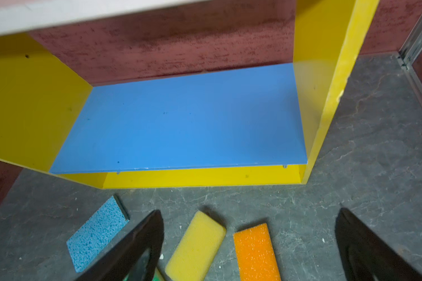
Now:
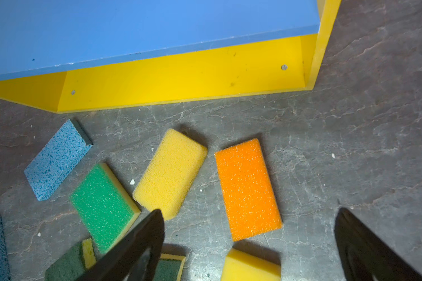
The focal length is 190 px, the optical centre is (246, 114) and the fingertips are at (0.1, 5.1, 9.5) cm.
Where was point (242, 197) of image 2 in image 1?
[254, 275]
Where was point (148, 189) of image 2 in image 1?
[177, 265]
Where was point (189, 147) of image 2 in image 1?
[212, 227]
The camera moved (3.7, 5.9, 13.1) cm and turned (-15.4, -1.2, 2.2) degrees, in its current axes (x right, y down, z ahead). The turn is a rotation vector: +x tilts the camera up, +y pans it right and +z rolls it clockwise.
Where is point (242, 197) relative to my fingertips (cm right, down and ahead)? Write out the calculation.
Match in image 1: (254, 275)
Lens distortion: small
Without the rotation = (254, 275) rotated by (15.4, 1.2, -2.2) degrees = (261, 202)
Disparity in x = 261 - 242 = 19 px
Pixels from centre = 261 - 246 = 15 px
Depth = (focal length * move right - pixels from centre * move ahead) / disparity = (190 * 3.7 - 15 * 13.1) / 19 = (703 - 196.5) / 19 = 506.5 / 19 = 26.7 cm
Right of the camera: about -0.6 cm
Down from the camera: about 10.9 cm
From the fingertips = (right, down, depth) - fingertips = (-0.6, 10.9, 26.7) - (0.1, 5.1, 9.5) = (-0.7, 5.8, 17.2) cm
Is that point where the fingertips would close? no
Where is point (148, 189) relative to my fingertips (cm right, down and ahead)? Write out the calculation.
Match in image 1: (177, 265)
Lens distortion: small
Without the rotation = (177, 265) rotated by (15.4, 1.2, -2.2) degrees = (195, 196)
Disparity in x = 195 - 148 = 47 px
Pixels from centre = 195 - 246 = -51 px
Depth = (focal length * move right - pixels from centre * move ahead) / disparity = (190 * 3.7 - (-51) * 13.1) / 47 = (703 - (-668.1)) / 47 = 1371.1 / 47 = 29.2 cm
Right of the camera: about -15.2 cm
Down from the camera: about 10.7 cm
From the fingertips = (right, down, depth) - fingertips = (-15.2, 10.7, 29.2) - (0.1, 5.1, 9.5) = (-15.3, 5.6, 19.7) cm
Is that point where the fingertips would close? no
